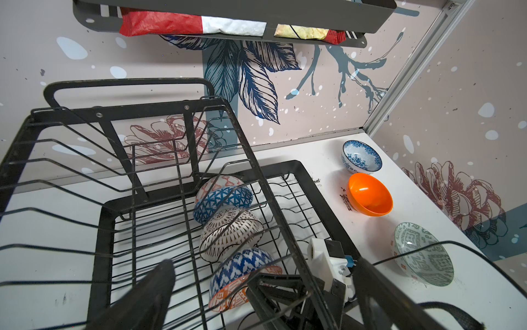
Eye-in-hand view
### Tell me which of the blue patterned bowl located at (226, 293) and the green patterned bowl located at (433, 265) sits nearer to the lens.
the blue patterned bowl

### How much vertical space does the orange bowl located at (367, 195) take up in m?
about 0.055 metres

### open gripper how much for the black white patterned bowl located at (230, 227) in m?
about 0.059 metres

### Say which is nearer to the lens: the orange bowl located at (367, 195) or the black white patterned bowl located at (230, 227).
the black white patterned bowl

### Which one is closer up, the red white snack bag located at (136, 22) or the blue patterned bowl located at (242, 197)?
the red white snack bag

